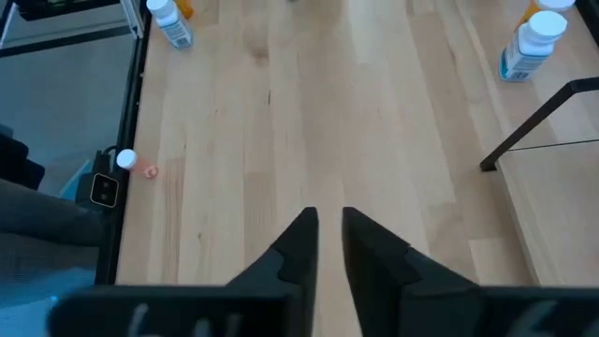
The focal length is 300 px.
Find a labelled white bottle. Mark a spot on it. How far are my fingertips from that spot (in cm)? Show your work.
Where the fingertips would meet: pixel (328, 218), depth ≈ 10.9 cm
Labelled white bottle: pixel (529, 50), depth ≈ 37.6 cm
Ahead = object depth − fingertip depth = 37.6 − 10.9 = 26.7 cm
Right of the fingertips ≈ 28.0 cm
Down from the fingertips ≈ -16.6 cm
Straight-line distance = √(ahead² + right² + down²) = √(26.7² + 28.0² + (-16.6)²) = 42.1 cm
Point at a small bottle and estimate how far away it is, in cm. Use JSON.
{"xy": [129, 160], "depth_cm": 41.2}
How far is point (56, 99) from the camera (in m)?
1.489
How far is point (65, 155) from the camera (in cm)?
135.7
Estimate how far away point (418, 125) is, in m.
0.429
